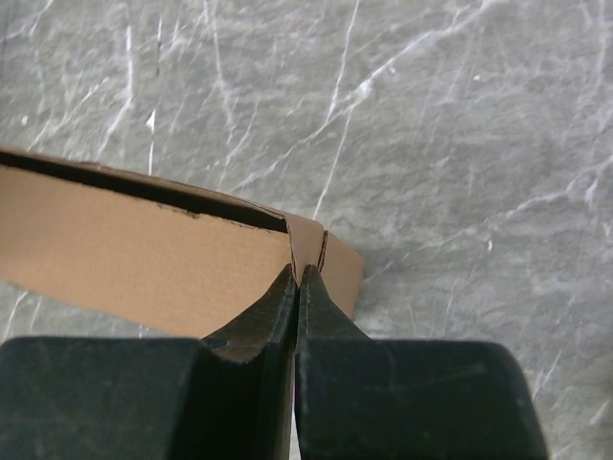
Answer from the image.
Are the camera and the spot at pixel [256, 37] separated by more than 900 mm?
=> no
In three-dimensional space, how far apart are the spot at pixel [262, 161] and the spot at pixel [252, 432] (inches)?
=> 13.2
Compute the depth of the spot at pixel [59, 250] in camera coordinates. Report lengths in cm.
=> 17.9
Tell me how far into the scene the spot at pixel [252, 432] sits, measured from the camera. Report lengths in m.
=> 0.060
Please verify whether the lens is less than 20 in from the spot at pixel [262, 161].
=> yes
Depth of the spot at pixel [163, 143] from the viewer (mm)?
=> 405
